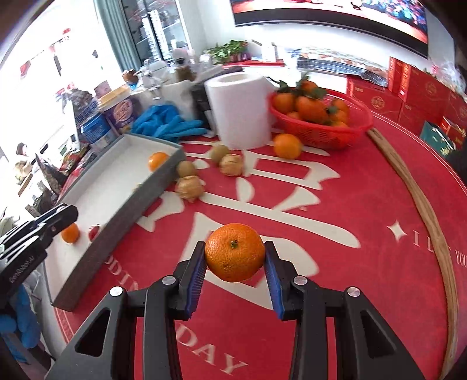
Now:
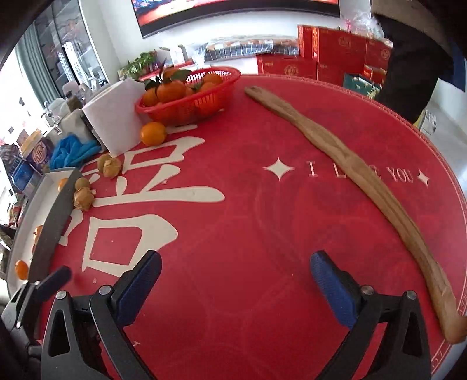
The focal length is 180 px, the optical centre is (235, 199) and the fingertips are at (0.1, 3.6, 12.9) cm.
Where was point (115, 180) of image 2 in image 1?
[234, 180]
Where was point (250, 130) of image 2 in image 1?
[375, 179]
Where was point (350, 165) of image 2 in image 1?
[438, 244]
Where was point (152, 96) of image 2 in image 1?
[286, 103]
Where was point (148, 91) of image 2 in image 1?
[281, 95]
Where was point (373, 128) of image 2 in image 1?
[454, 207]
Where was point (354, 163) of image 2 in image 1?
[441, 242]
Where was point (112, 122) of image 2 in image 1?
[241, 114]
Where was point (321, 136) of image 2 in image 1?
[425, 208]
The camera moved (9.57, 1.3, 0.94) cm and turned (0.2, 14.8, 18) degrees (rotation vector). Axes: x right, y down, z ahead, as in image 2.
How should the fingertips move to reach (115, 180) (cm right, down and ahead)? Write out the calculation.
In image 1: (234, 180)
Lens distortion: too large to triangulate
Depth by eye ≈ 19.9 cm
Right of the camera ≈ -15.8 cm
Down from the camera ≈ -2.6 cm
Offset = (right, down, depth) - fingertips = (-15.8, -2.6, 19.9) - (0.1, 3.6, 12.9) = (-15.9, -6.2, 7.0) cm
Between the fingers? no
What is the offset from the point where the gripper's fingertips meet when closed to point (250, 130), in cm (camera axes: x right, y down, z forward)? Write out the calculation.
In image 1: (375, 179)
Lens distortion: too large to triangulate
Depth by eye ≈ 20.6 cm
Right of the camera ≈ 1.8 cm
Down from the camera ≈ -8.4 cm
Offset = (right, down, depth) - fingertips = (1.8, -8.4, 20.6) - (0.1, 3.6, 12.9) = (1.7, -12.0, 7.7) cm
Between the fingers? no
